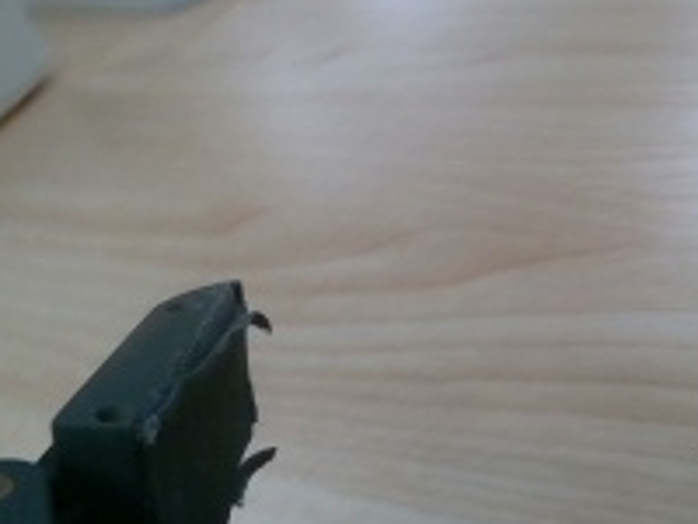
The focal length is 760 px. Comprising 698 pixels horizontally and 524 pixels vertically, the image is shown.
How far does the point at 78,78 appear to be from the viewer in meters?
0.34

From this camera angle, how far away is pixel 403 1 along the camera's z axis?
1.061 feet

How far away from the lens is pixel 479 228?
0.21m

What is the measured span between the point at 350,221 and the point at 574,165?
6.7cm

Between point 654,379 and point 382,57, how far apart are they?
178 mm

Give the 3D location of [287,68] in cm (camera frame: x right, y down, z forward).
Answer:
(-2.3, -7.6, 30.4)

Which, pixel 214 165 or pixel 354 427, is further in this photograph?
pixel 214 165

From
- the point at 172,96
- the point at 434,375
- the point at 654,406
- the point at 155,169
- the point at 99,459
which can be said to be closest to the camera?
the point at 99,459

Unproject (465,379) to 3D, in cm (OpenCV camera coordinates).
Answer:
(2.7, 2.7, 17.1)

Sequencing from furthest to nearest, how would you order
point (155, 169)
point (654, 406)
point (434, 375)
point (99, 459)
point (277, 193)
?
point (155, 169) → point (277, 193) → point (434, 375) → point (654, 406) → point (99, 459)

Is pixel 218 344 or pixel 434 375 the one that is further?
pixel 434 375

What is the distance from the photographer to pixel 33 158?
0.30 metres

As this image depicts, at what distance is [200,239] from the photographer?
0.24m

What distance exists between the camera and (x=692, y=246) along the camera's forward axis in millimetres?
183

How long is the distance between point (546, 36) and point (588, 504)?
189mm

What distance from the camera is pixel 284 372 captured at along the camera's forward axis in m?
0.19

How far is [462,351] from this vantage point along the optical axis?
178 millimetres

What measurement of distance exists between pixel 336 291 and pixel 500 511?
79 mm

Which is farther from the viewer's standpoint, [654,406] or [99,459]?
[654,406]

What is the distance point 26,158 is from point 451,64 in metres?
0.16

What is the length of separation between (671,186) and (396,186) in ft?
0.26

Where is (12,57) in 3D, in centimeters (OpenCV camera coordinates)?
(-13.4, -8.1, 32.0)

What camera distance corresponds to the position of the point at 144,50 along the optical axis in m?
0.35
